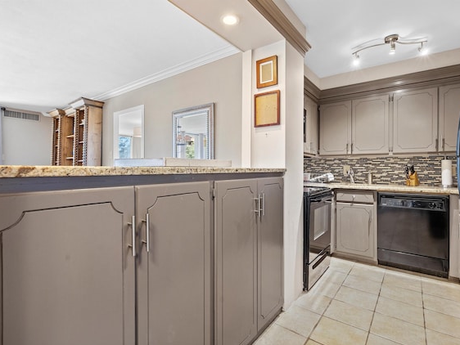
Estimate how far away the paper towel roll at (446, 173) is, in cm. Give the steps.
Opposite edges: (446, 159), (446, 187)
Actual size ~ 33.8 cm
Size in pixels = 187 - 159 = 28 px
Focal length ~ 240 px
Depth = focal length * actual size / size in pixels = 240 * 33.8 / 28 = 289.7 cm
